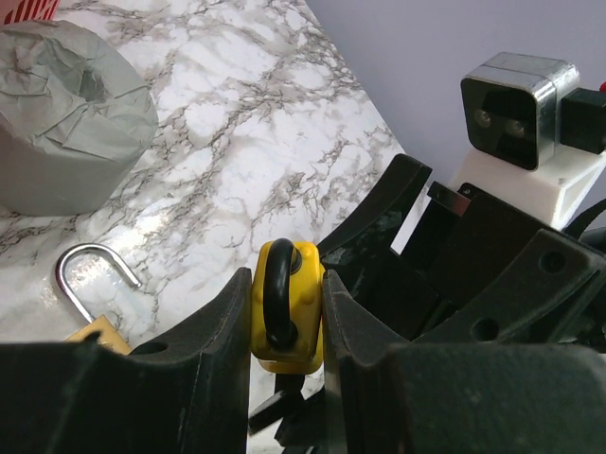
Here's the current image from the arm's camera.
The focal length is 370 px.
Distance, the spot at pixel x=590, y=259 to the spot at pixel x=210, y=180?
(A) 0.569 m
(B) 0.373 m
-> B
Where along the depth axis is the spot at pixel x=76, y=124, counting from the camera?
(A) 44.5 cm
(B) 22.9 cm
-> B
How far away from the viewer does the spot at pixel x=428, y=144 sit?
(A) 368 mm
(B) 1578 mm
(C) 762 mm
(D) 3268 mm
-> C
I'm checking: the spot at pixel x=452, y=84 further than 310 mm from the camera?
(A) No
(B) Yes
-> B
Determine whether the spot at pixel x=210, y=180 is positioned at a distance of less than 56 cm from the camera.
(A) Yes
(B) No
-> A
